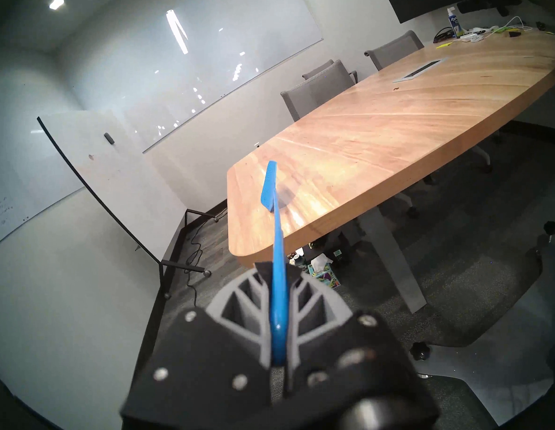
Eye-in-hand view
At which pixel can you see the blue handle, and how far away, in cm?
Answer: (x=278, y=291), 10.8cm
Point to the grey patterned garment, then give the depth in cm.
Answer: Not visible.
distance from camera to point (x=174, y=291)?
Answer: 208.0cm.
